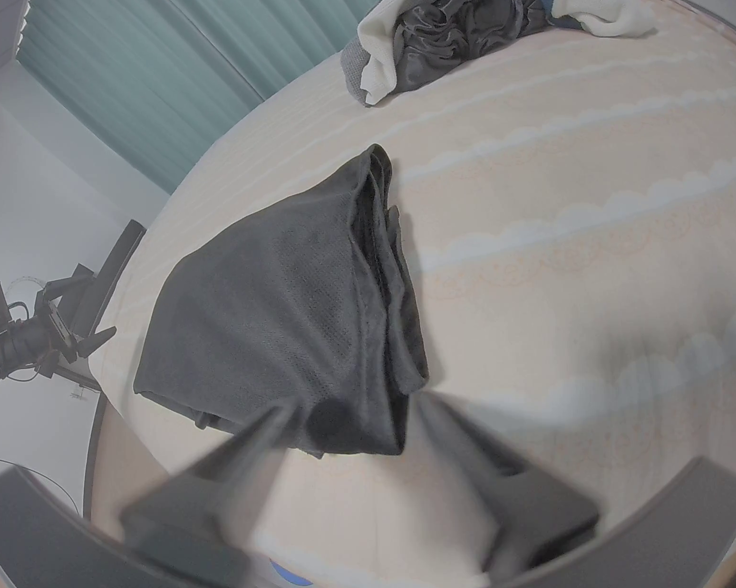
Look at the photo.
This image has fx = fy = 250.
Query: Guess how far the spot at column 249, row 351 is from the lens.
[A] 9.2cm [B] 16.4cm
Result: [B]
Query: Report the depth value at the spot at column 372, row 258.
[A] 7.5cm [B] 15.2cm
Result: [B]
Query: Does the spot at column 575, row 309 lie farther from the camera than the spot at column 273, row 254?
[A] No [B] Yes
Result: [A]
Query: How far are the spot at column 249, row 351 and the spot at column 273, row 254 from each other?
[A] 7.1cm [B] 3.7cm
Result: [A]
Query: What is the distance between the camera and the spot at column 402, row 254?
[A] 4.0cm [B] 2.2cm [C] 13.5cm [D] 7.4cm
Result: [C]
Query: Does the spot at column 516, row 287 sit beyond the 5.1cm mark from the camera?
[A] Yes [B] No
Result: [A]
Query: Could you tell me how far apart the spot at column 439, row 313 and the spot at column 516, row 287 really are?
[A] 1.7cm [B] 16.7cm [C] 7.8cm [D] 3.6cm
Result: [D]
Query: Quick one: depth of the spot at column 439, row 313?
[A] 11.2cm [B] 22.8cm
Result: [A]
